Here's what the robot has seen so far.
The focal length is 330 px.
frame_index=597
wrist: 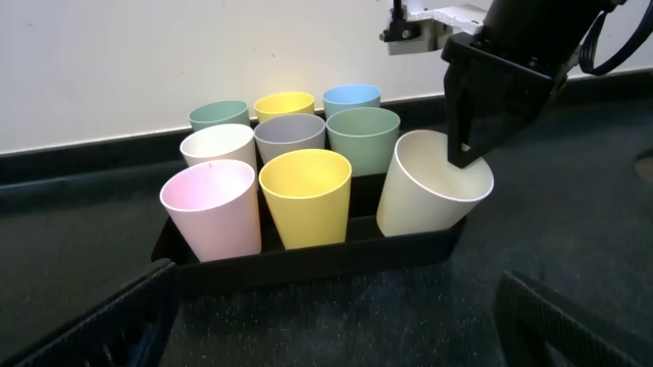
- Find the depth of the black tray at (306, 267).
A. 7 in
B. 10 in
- B. 10 in
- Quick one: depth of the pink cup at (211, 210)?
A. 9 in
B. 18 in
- A. 9 in
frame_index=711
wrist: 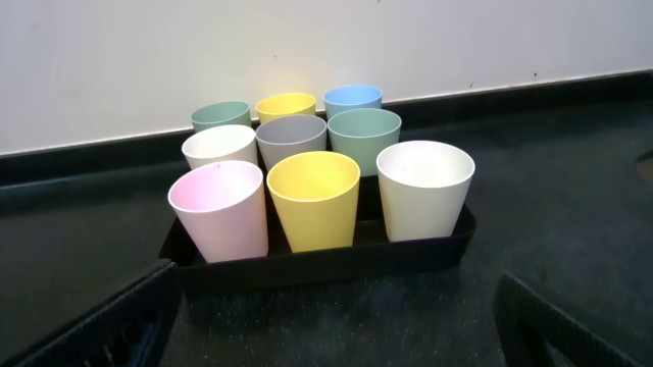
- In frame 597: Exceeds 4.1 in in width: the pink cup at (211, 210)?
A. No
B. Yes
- A. No
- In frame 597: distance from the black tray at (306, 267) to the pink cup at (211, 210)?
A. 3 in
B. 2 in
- A. 3 in
